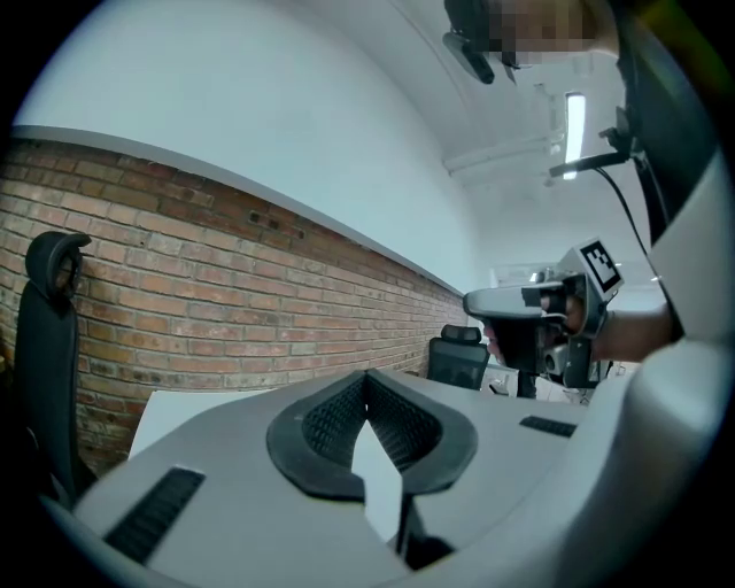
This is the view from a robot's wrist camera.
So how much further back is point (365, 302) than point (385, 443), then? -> 0.83 m
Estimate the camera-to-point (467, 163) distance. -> 1.50 m
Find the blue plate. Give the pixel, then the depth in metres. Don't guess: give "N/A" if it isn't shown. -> N/A
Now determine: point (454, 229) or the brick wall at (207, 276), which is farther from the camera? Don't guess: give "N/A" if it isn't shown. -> point (454, 229)
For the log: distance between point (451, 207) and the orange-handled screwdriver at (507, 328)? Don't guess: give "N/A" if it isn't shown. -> N/A
